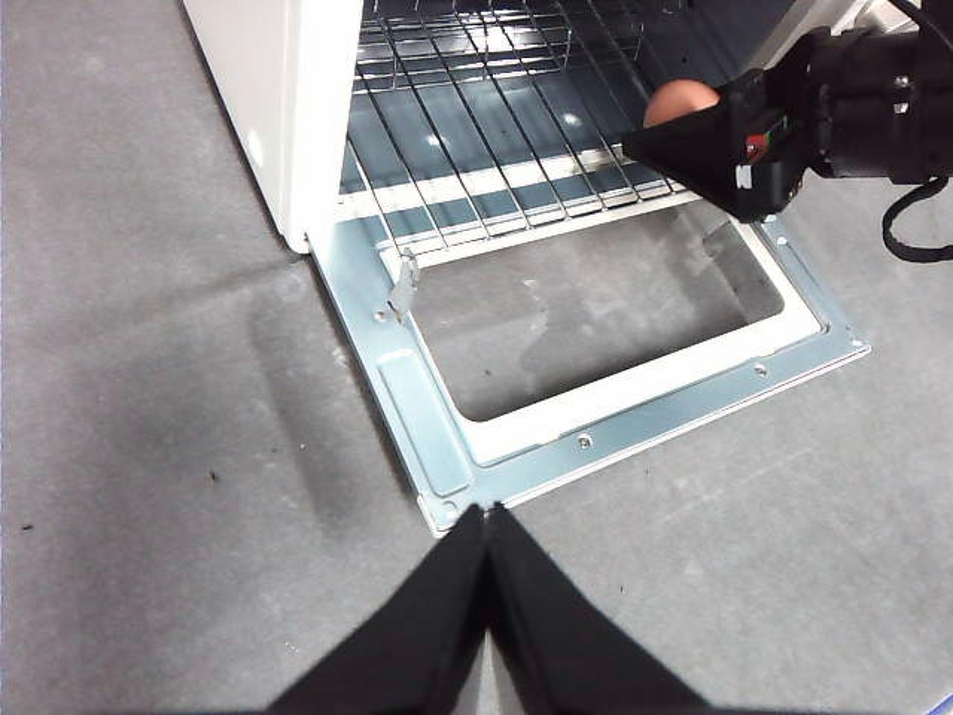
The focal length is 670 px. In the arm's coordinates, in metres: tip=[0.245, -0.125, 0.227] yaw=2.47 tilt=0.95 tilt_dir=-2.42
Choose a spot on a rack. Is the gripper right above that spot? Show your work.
Rack: pixel (493, 105)
Spot straight below the gripper: (374, 681)
Error right in the image ≈ 0.043 m
Error up in the image ≈ 0.342 m
Image right, in the arm's axes = (cos(yaw), sin(yaw)) = (cos(2.47), sin(2.47)) = (-0.783, 0.622)
Image up, in the arm's axes = (-sin(yaw), cos(yaw)) = (-0.622, -0.783)
Move = error right * image right + error up * image up = 0.043 * (-0.783, 0.622) + 0.342 * (-0.622, -0.783) = (-0.246, -0.241) m
New position = tip + move = (0.245, -0.125) + (-0.246, -0.241) = (-0.001, -0.366) m
Length of the move = sqrt((-0.246)^2 + (-0.241)^2) = 0.344 m
Lined up (within 0.02 m)? 0.344 >= 0.02, so no
